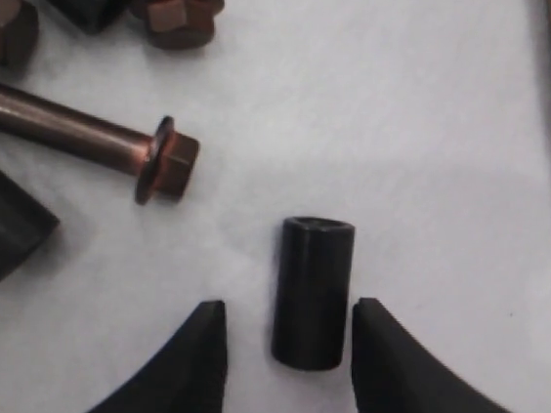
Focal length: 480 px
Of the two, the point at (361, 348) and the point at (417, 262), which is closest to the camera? the point at (361, 348)
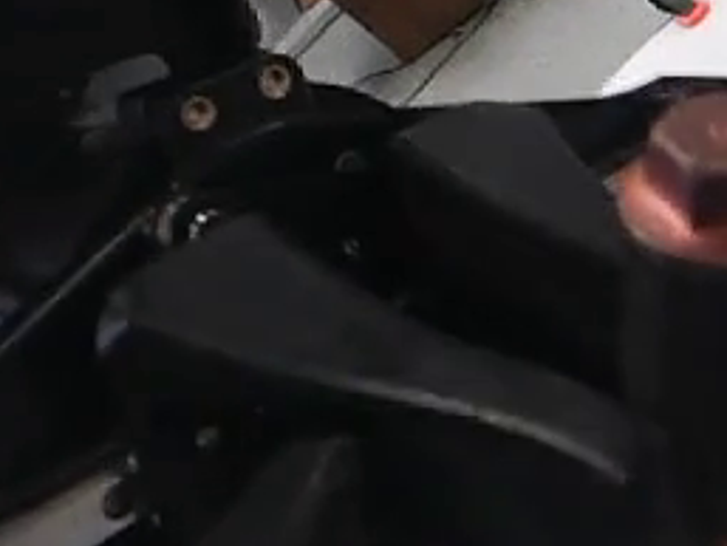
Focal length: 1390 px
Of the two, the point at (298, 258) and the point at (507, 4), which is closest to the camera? the point at (298, 258)
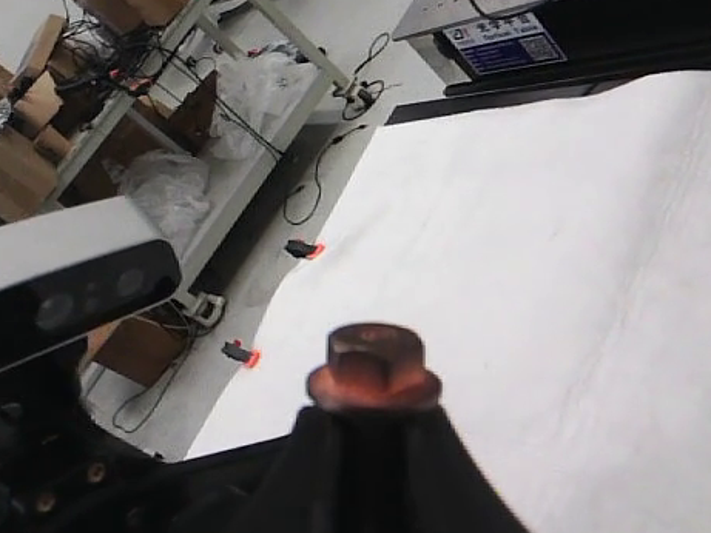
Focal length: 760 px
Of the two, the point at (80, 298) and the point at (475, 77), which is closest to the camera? the point at (80, 298)
